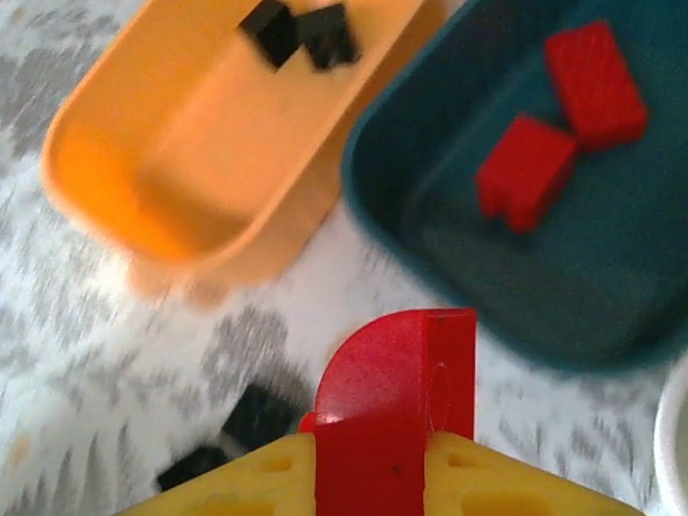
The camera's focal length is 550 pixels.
Checking: how far is the red lego at (x=398, y=423) from my camera right now? Tell me briefly. -> The red lego at (x=398, y=423) has a depth from the camera of 8.2 centimetres.
Checking: how far is pixel (x=107, y=129) from my camera right now? Tell me briefly. -> Pixel (x=107, y=129) has a depth from the camera of 33.9 centimetres.
Checking: how far is pixel (x=639, y=114) from my camera right now? Tell me briefly. -> Pixel (x=639, y=114) has a depth from the camera of 25.8 centimetres.
Checking: how far is pixel (x=678, y=381) from my camera right now? Tell me briefly. -> Pixel (x=678, y=381) has a depth from the camera of 17.7 centimetres.
Checking: how far is pixel (x=109, y=165) from my camera right now? Tell me briefly. -> Pixel (x=109, y=165) has a depth from the camera of 34.5 centimetres.
Checking: how far is pixel (x=243, y=415) from my camera right now? Tell me briefly. -> Pixel (x=243, y=415) has a depth from the camera of 26.9 centimetres.
How far off is pixel (x=175, y=392) from whoever took this picture? Tell me briefly. -> In this image, the depth of pixel (x=175, y=392) is roughly 30.7 centimetres.
Please estimate how far pixel (x=243, y=415) lies from pixel (x=678, y=381). Tell me briefly. -> distance from pixel (x=243, y=415) to pixel (x=678, y=381) is roughly 18.7 centimetres
